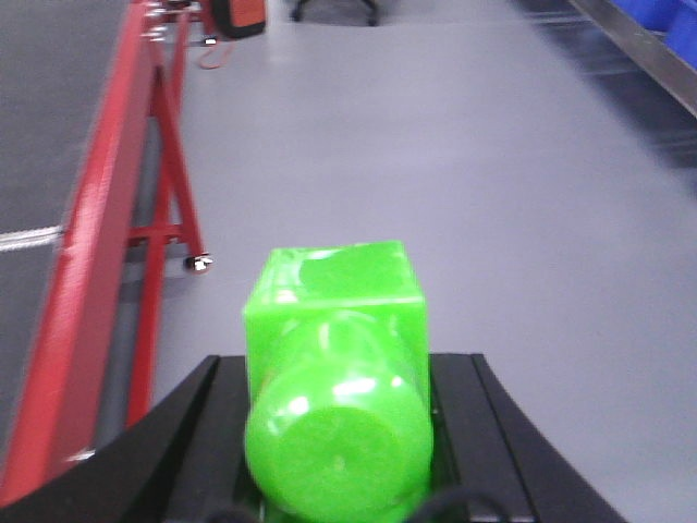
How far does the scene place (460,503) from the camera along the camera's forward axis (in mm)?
75

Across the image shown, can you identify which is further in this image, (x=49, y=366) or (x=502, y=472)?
(x=49, y=366)

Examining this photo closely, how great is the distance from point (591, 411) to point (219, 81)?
6.341ft

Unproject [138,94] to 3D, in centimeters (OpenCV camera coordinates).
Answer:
(-32.3, -23.4, 88.5)

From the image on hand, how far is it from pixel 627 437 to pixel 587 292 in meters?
0.427

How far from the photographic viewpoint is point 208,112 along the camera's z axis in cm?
221.8

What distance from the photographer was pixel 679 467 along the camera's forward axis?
1.181 metres

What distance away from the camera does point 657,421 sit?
1254 millimetres

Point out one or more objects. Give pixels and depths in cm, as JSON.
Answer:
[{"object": "block", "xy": [335, 316], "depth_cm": 9.8}, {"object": "grey floor", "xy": [457, 163], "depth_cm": 193.2}, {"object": "conveyor", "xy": [44, 109], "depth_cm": 76.3}]

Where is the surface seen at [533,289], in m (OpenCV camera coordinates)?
(0.554, 0.146, 1.520)

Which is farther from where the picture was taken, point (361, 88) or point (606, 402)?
point (361, 88)

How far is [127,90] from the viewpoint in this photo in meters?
0.842

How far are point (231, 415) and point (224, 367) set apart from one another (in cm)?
1.8

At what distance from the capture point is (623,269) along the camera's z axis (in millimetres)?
1588

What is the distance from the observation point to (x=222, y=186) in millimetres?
1867

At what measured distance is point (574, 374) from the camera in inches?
52.63

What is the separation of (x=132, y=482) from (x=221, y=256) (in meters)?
1.572

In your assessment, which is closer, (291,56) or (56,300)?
(56,300)
